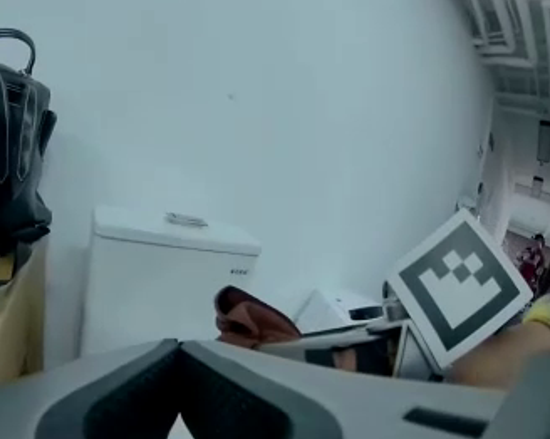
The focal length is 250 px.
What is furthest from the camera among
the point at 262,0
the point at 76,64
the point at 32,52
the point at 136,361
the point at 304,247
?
the point at 304,247

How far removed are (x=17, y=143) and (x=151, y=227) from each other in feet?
0.865

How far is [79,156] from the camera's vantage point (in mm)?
435

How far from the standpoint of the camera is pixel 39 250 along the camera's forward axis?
320mm

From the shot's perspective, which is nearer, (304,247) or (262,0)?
(262,0)

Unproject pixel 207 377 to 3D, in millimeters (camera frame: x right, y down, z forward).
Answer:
(-21, 58, 81)

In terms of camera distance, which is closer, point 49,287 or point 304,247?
point 49,287

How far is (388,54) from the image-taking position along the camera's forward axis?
1.013 m

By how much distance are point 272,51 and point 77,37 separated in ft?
1.692

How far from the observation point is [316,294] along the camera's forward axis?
1.040 metres

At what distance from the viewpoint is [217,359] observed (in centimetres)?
8.6

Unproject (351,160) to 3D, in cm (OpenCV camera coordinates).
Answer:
(29.5, -22.2, 99.9)

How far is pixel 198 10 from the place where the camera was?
20.10 inches

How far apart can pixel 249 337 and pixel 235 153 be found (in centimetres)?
56.0

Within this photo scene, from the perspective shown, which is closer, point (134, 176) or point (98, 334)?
point (98, 334)

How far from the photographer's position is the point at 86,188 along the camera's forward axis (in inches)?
18.22

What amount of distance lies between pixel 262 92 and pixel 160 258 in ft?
1.764

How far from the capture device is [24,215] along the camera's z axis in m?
0.274

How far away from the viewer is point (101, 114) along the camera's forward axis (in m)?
0.442

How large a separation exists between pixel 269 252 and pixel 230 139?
0.397 metres

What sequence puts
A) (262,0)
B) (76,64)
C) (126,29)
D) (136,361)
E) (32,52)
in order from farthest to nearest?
(262,0) → (126,29) → (76,64) → (32,52) → (136,361)

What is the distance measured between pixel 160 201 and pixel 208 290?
0.262 metres

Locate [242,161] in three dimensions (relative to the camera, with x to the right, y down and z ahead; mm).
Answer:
(-86, -163, 706)
